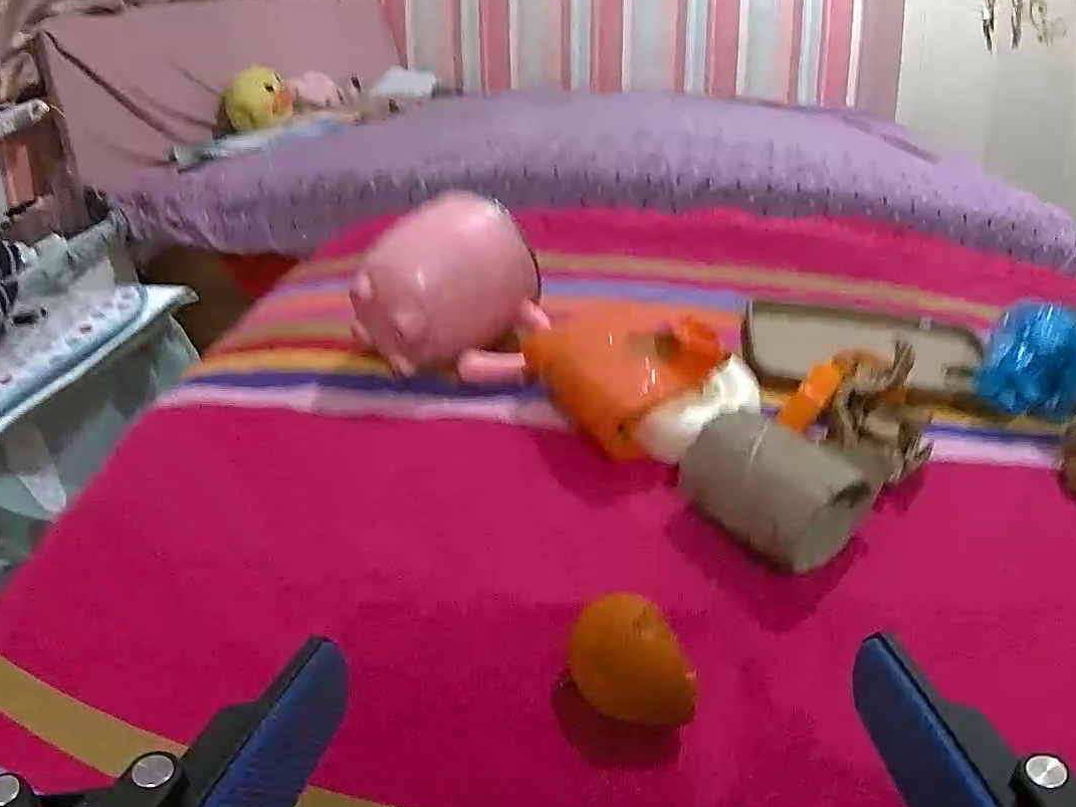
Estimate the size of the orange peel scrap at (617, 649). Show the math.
Actual size ≈ 3.7 cm
Endpoints: (591, 601), (660, 729)
Size in pixels = √((660 - 591)² + (729 - 601)²) = 145 px
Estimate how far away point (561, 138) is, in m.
1.077
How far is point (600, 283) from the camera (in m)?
0.358
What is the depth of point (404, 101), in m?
1.985
